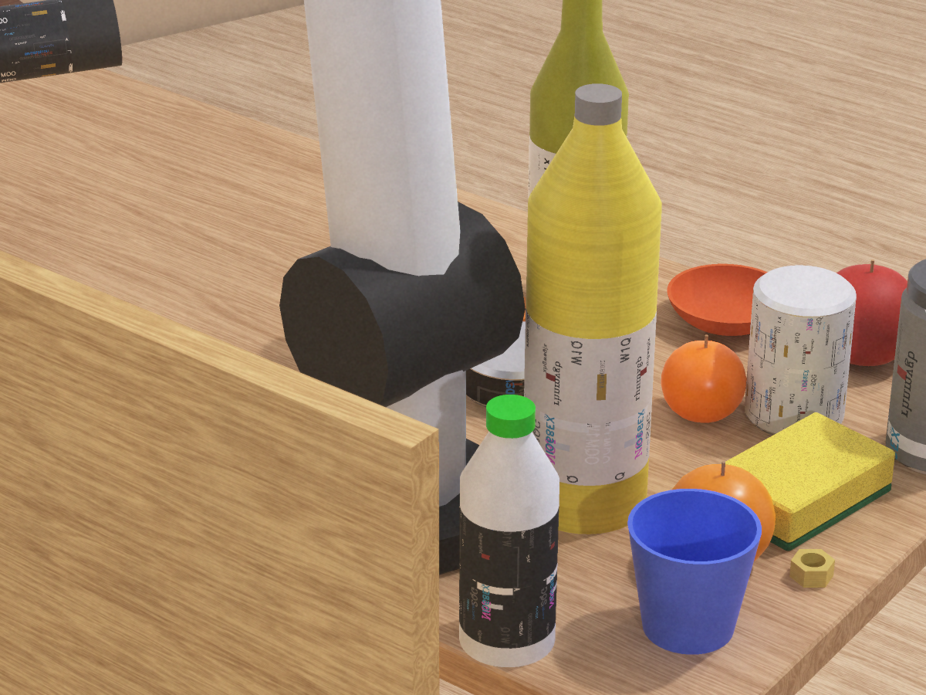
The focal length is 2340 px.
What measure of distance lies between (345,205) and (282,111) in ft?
8.090

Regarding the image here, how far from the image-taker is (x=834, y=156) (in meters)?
3.775

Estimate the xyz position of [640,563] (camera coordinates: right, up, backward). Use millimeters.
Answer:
(112, -136, -1477)

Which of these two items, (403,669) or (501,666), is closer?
(403,669)

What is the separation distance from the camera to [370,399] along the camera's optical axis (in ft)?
4.928

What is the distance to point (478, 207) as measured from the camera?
2053 mm

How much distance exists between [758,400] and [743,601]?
217mm

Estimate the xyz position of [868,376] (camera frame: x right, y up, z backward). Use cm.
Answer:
(31.2, -2.2, -180.3)

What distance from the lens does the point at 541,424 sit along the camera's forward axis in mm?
1590

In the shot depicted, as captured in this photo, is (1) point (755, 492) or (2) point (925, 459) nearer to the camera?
(1) point (755, 492)

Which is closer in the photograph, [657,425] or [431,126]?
[431,126]

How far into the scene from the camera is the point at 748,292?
6.230ft

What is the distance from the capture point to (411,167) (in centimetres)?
146.3

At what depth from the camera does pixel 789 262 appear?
11.347 feet

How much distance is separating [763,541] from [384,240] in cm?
32.5

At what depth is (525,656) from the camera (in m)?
1.486

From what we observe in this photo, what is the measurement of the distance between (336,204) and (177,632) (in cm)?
38.6

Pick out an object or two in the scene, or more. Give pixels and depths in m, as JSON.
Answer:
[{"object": "bottle", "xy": [508, 541], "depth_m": 1.440}, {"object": "nut", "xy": [812, 567], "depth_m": 1.560}]
